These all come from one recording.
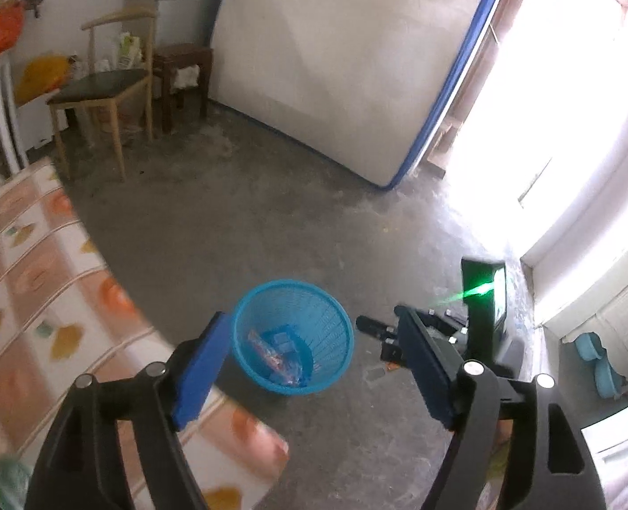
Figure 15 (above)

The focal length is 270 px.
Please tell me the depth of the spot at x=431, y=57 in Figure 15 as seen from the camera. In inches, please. about 34.3 inches
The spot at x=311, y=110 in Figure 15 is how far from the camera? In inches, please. about 50.4 inches
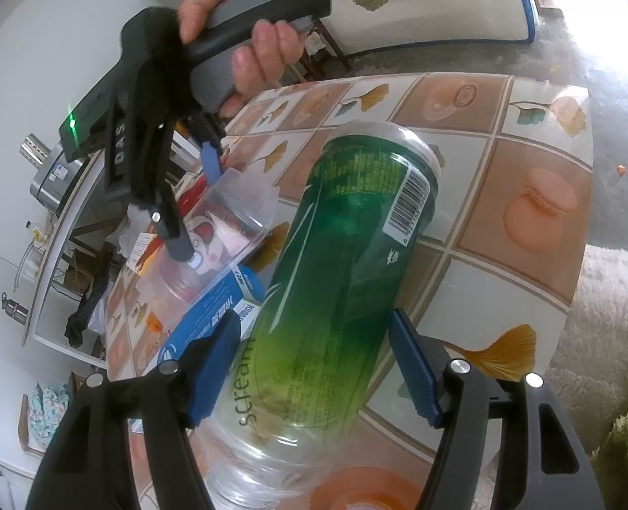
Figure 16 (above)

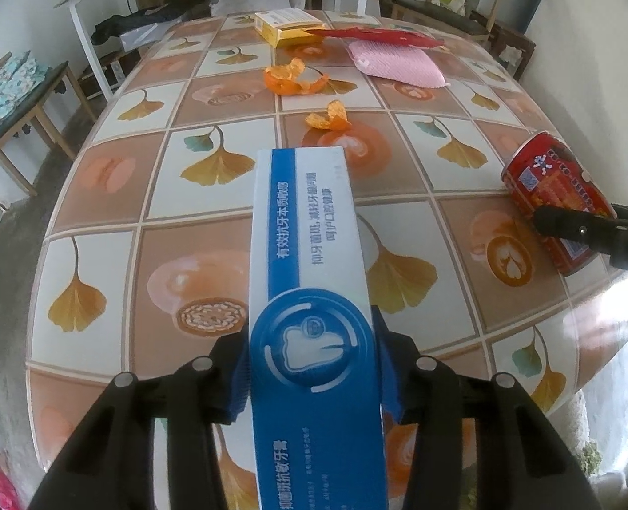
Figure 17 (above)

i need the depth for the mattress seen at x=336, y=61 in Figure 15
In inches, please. about 42.0 inches
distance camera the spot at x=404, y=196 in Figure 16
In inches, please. about 4.3 inches
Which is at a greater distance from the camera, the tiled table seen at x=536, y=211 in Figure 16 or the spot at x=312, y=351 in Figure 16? the tiled table seen at x=536, y=211 in Figure 16
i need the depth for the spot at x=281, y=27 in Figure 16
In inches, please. about 4.9 inches
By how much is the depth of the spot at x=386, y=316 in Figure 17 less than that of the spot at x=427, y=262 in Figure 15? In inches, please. 38.1 inches
